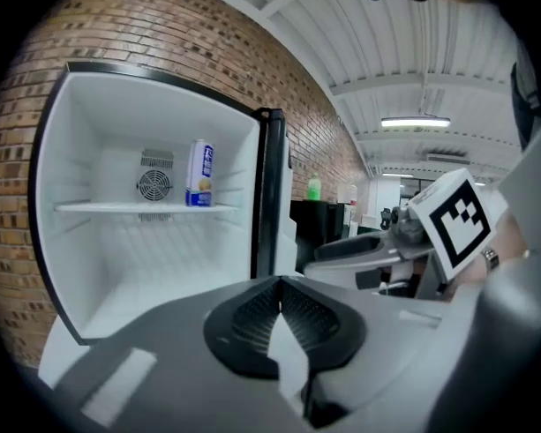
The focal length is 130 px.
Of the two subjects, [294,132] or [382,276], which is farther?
[294,132]

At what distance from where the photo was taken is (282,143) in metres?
0.252

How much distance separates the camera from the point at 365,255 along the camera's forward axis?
10.9 centimetres

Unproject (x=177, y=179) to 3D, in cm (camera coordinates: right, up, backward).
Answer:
(-26.7, 10.5, -33.3)

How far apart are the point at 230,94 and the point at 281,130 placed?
0.598m

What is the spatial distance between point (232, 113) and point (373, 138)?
12.356 feet

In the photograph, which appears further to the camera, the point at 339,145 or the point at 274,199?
the point at 339,145

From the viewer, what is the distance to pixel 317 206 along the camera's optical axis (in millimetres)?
695

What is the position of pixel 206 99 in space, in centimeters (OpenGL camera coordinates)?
(-11.5, 20.4, -17.4)

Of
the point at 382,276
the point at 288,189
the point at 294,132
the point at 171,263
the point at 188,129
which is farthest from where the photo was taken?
the point at 294,132

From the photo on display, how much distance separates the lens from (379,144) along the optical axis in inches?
103.27

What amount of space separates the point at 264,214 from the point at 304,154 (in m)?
1.020

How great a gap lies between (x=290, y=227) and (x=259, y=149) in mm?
399

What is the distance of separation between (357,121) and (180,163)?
337.6 cm

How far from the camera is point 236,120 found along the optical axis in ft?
0.780

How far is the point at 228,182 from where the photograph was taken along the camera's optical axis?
13.18 inches

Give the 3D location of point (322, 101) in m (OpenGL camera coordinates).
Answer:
(0.609, 1.369, -1.213)

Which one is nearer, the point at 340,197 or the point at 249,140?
the point at 249,140

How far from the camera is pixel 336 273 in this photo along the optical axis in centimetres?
11.4

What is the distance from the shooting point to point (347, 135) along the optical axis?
1.974 m

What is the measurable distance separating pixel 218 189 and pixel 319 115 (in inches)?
58.77

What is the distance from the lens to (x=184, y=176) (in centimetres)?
34.8

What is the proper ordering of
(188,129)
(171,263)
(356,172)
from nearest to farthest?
1. (188,129)
2. (171,263)
3. (356,172)
